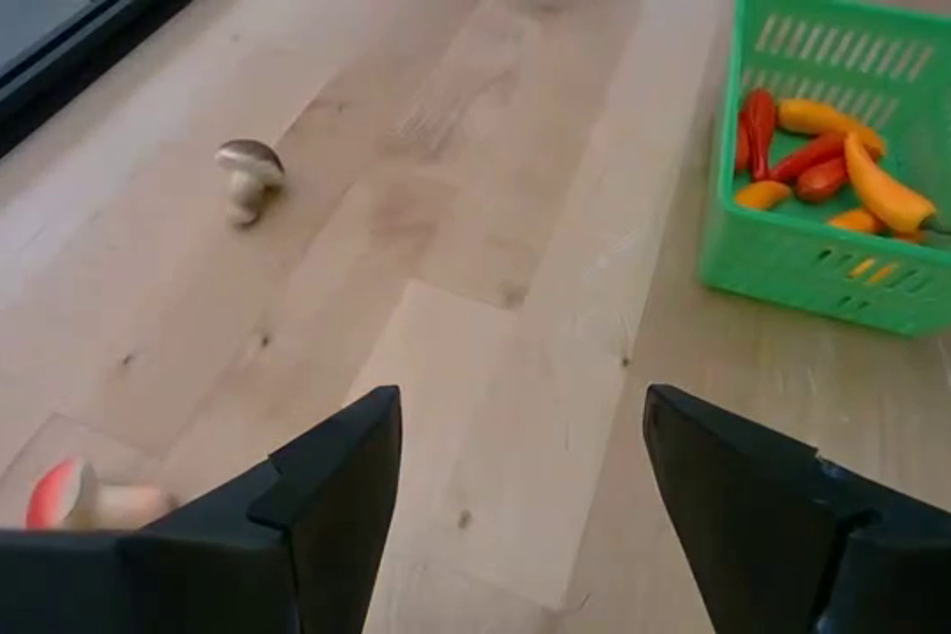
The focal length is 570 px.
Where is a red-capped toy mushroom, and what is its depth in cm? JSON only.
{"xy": [74, 502], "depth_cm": 16.3}
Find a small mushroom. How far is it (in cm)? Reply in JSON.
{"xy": [247, 157], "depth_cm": 23.6}
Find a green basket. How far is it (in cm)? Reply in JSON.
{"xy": [913, 69], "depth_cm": 26.5}
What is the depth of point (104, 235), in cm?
24.3
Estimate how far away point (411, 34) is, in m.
0.328
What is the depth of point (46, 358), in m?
0.211
